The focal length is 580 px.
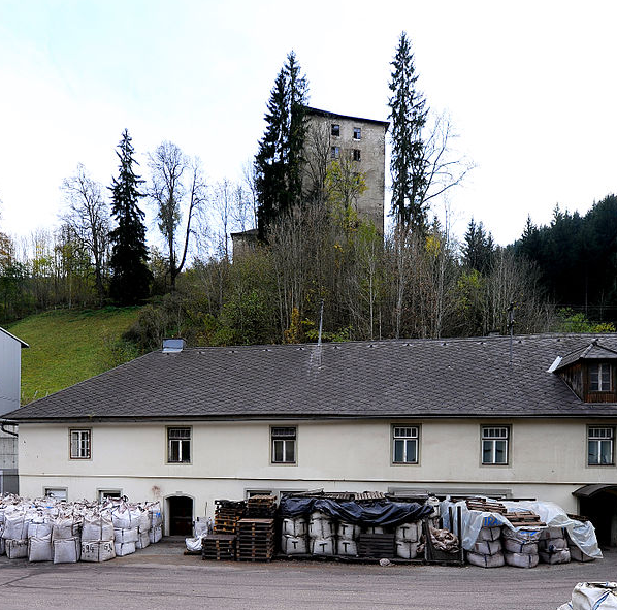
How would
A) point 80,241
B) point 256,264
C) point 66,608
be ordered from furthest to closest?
point 80,241 → point 256,264 → point 66,608

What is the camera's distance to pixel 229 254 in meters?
44.4

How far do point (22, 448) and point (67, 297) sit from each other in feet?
139

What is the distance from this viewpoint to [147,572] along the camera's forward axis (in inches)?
626

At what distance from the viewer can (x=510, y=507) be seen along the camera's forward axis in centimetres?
1744

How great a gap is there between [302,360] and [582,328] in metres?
20.9

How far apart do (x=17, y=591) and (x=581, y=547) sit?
49.4 ft

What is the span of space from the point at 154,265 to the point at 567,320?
40050 mm

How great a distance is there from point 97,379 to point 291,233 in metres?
16.4

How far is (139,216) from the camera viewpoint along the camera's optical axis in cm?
5677

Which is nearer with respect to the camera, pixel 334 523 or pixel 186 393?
pixel 334 523

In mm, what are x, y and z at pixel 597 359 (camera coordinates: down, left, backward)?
(1843, -9764, -19679)

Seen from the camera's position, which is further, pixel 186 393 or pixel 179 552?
pixel 186 393

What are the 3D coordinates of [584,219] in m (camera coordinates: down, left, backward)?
(-7.05, -22.72, -48.03)

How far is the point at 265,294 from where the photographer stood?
35.7 metres

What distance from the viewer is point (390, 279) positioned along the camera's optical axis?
3366cm

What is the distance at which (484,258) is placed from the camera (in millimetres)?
44233

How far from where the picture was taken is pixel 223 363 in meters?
25.2

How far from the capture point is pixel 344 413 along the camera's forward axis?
20357mm

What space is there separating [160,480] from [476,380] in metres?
12.3

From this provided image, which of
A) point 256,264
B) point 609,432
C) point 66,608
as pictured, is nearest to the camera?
point 66,608

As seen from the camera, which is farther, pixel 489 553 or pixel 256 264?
pixel 256 264

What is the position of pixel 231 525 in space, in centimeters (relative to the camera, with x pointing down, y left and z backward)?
(673, 234, -1777)
